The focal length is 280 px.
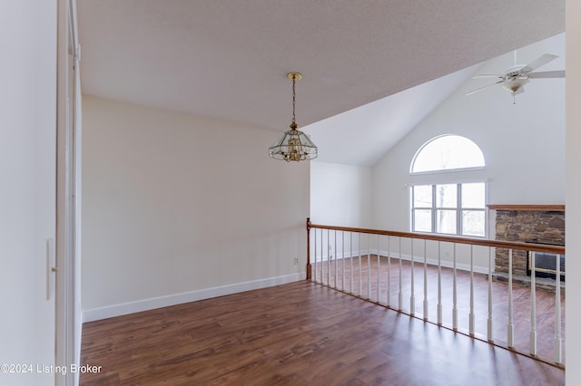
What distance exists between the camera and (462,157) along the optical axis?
605cm

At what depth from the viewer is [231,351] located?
240 cm

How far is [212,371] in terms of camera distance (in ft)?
6.97

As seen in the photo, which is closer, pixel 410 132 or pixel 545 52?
pixel 545 52

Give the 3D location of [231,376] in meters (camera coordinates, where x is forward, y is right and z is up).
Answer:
(2.06, -0.43, -1.35)

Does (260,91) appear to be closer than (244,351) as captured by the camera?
No

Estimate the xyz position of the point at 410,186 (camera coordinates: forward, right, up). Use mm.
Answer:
(6875, 2940, 166)

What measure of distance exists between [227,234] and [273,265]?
2.99 ft

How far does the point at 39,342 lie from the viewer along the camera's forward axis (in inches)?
24.5

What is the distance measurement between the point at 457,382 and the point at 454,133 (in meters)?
5.43

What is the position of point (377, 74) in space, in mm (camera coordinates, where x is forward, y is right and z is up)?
(2527, 779, 1065)

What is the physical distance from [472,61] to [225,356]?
3.15 meters

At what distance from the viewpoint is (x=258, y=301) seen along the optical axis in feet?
11.7

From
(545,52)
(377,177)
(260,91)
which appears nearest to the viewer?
(260,91)

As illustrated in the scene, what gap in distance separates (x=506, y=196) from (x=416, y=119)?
7.96 feet

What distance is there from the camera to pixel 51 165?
77 centimetres

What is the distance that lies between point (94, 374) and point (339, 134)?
520cm

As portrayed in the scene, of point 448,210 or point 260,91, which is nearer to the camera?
point 260,91

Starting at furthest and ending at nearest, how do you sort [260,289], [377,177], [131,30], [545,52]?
[377,177] > [545,52] > [260,289] > [131,30]

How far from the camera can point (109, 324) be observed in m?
2.87

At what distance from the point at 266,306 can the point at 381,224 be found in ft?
16.4

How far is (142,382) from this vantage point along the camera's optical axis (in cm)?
199

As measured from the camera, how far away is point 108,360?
2.26m
